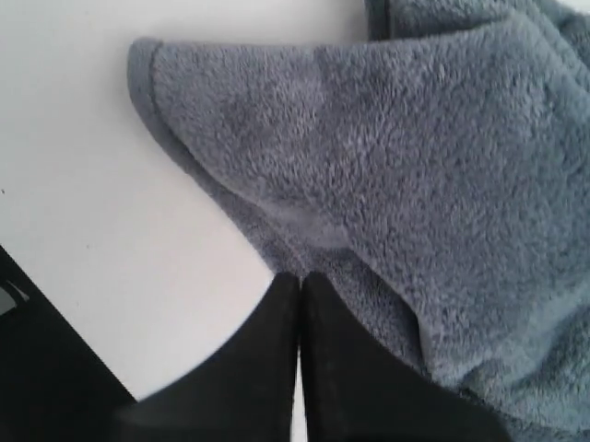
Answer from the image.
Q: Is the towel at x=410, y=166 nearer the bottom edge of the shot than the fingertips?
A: no
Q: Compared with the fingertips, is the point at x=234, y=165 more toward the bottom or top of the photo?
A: top
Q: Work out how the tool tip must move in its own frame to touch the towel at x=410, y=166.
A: right 4.1 centimetres, up 2.9 centimetres, forward 5.5 centimetres
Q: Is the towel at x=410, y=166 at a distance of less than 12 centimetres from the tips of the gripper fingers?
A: yes
